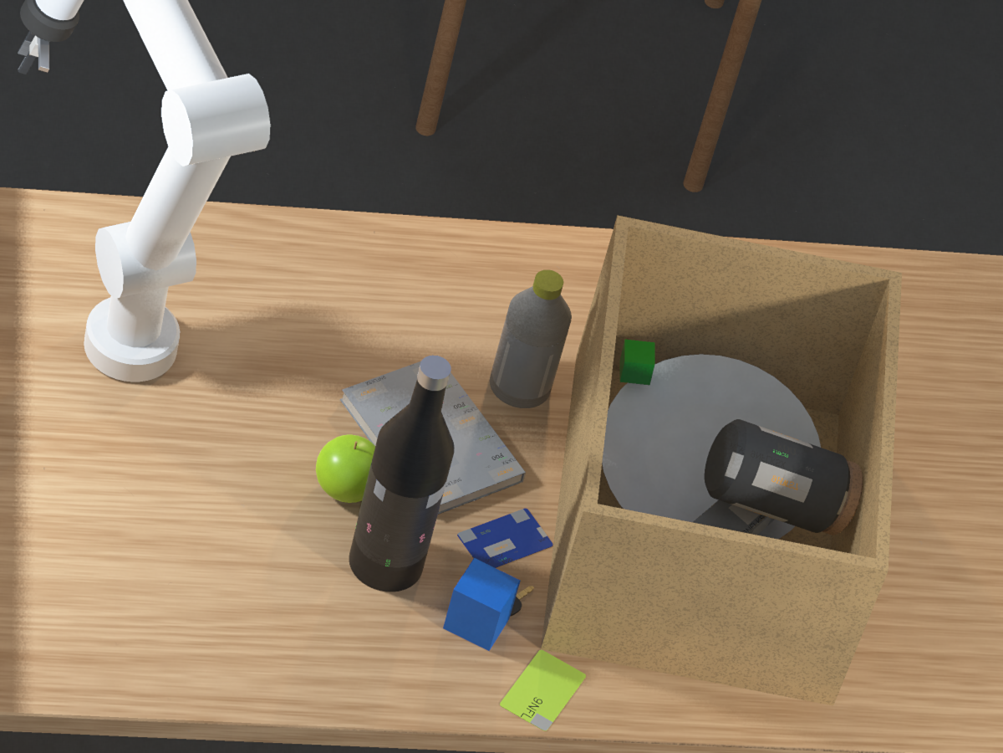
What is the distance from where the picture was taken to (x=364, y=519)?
3.921 meters

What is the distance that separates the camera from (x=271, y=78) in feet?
18.060

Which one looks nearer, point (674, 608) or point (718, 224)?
point (674, 608)

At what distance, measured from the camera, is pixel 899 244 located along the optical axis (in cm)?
551.2

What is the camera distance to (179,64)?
3791 millimetres

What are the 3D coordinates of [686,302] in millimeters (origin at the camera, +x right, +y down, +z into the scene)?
(193, -77, 4133)

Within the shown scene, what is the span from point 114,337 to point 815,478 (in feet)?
2.411

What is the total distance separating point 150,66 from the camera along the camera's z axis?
5.477 meters

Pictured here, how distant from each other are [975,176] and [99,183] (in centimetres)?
125.1

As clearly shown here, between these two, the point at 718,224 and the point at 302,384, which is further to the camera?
the point at 718,224

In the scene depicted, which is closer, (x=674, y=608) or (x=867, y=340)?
(x=674, y=608)

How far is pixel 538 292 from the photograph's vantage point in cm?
406.3

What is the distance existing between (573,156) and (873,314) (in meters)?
1.442

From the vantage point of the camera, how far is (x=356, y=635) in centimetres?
393.0

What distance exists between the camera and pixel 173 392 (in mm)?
4094

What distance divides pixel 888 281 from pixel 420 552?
56.7 cm

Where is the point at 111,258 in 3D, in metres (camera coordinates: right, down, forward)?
(-0.392, -0.118, 3.990)

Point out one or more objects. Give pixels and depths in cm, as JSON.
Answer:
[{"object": "bottle", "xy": [404, 487], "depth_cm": 385.1}]
